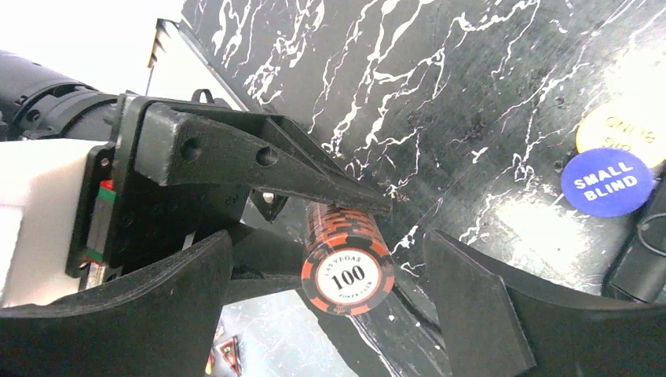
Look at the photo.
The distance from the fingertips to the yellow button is eight inches.
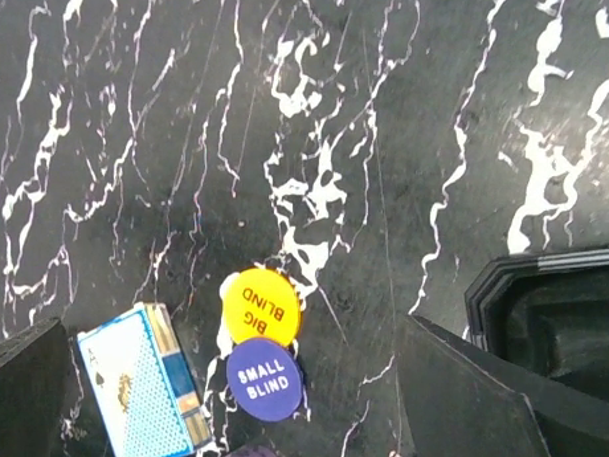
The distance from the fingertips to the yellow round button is seven inches.
